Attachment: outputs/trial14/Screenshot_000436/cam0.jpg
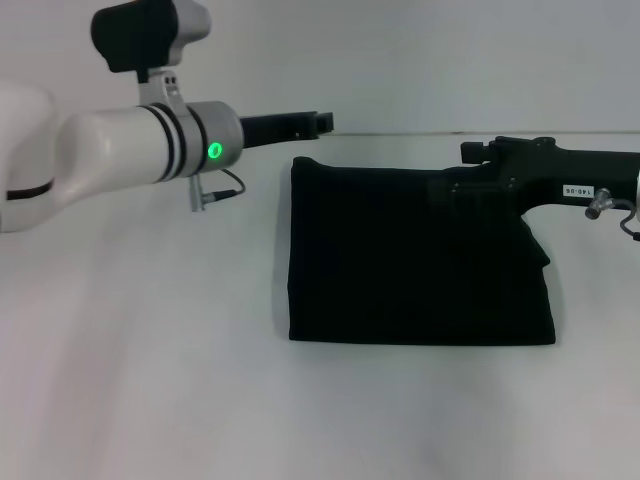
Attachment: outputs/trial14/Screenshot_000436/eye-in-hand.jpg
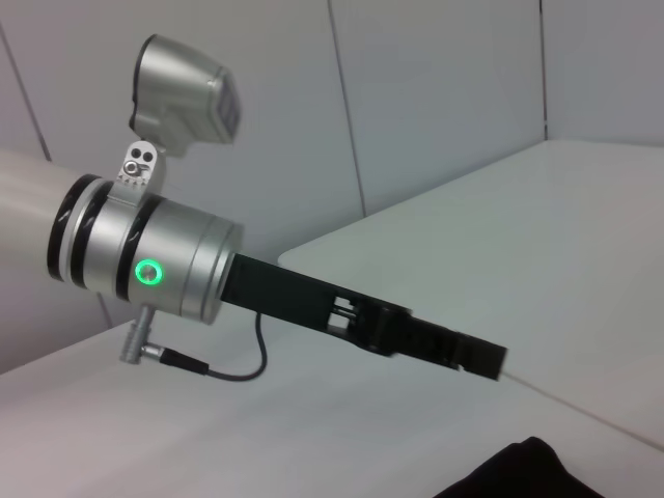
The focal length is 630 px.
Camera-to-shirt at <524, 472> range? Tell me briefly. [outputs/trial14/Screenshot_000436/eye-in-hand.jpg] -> Looks like 41 centimetres.
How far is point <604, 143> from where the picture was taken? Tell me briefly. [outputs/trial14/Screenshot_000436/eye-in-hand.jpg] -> 104 centimetres from the camera.
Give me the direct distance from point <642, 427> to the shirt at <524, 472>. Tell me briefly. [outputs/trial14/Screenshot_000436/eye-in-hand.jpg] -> Approximately 10 centimetres.
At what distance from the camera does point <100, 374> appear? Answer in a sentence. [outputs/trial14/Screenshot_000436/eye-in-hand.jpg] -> I'd say 66 centimetres.
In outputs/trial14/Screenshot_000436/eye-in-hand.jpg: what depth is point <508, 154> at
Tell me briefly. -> 109 centimetres.
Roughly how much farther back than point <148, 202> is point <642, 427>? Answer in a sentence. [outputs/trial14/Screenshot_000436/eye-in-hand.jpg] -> Point <642, 427> sits 12 centimetres further back.
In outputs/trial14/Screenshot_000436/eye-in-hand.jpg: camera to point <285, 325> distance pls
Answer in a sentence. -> It's 68 centimetres away.
